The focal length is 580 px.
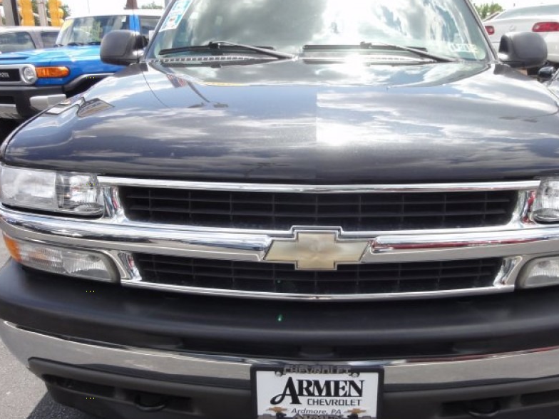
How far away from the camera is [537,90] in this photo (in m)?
2.25

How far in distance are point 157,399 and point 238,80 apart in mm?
1201

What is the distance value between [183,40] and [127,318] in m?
1.82

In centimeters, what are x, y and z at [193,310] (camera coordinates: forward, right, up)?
(174, -25, -30)

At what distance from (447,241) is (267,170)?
21.7 inches

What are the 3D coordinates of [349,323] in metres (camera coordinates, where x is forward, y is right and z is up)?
(1.65, 0.20, -0.32)

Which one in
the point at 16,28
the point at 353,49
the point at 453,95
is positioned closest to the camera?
the point at 453,95

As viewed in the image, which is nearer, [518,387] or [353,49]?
[518,387]

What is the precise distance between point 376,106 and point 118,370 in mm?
1141

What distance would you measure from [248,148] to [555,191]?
91cm

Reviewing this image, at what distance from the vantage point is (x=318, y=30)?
286 centimetres

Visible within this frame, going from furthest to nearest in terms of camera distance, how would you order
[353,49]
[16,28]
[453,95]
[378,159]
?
[16,28] > [353,49] > [453,95] > [378,159]

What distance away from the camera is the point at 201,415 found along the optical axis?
176 cm

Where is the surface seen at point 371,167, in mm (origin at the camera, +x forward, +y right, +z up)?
(1608, 256, 118)

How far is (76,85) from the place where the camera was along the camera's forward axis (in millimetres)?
8082

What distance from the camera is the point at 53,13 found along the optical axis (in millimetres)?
27283

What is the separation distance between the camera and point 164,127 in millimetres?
1830

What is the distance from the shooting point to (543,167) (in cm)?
167

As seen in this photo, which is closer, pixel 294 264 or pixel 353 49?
pixel 294 264

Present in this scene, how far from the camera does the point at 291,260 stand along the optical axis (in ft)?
5.44

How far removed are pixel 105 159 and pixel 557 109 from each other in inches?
60.6

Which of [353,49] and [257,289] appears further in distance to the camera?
[353,49]

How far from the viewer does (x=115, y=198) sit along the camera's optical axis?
1.77m
